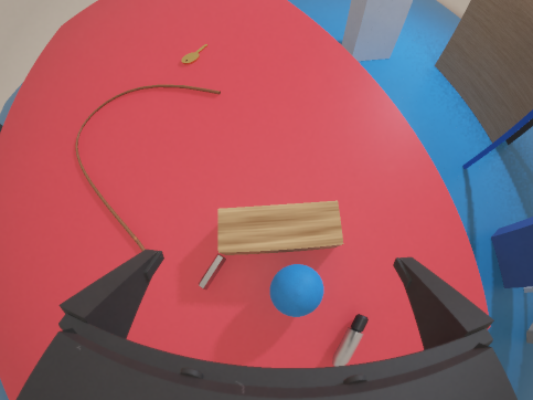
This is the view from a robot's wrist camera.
Which sits closer to the camera, the key at [192, 56] or the block at [279, 228], in this frame?
block
Estimate depth: the spot at pixel [181, 247]. Give it in mm. Leave out the unit.
187
Which is farther away in this picture, the plug at [350, 341] or the spot at pixel [127, 245]?
spot at pixel [127, 245]
Given 64 millimetres, is the ball at [296, 290] nearer the camera than that? Answer yes or no.
No.
What's the z-distance of the spot at pixel [398, 136] from the camera (mm)? Leave out the unit.
211
The ball at [296, 290] from the spot at pixel [127, 245], distance (mm)? Leave out the unit.
168
Calculate the distance from the spot at pixel [273, 326] to the key at [192, 56]. Give it in mm. Leave out the unit.
348
What's the z-distance of the spot at pixel [273, 326] from the camera (mm)? Leave out the unit.
162
